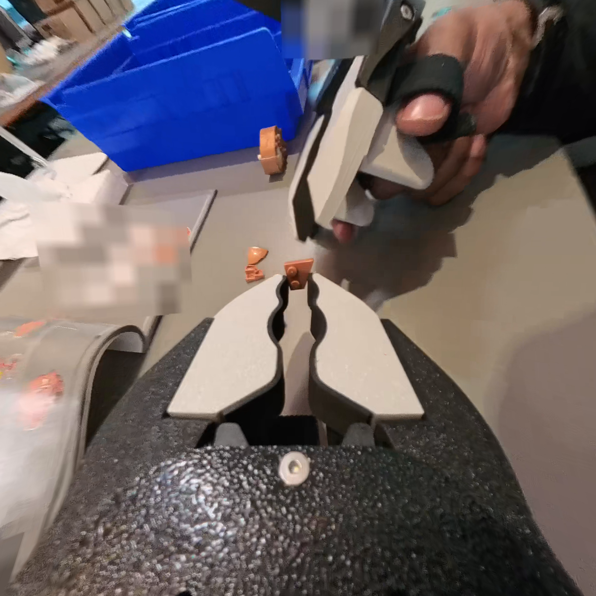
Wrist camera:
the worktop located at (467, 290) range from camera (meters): 0.168
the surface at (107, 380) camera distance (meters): 0.198
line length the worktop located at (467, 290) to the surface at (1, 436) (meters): 0.331
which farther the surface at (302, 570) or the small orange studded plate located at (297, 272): small orange studded plate located at (297, 272)
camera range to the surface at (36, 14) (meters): 1.738
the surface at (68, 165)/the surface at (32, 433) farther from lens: surface at (68, 165)
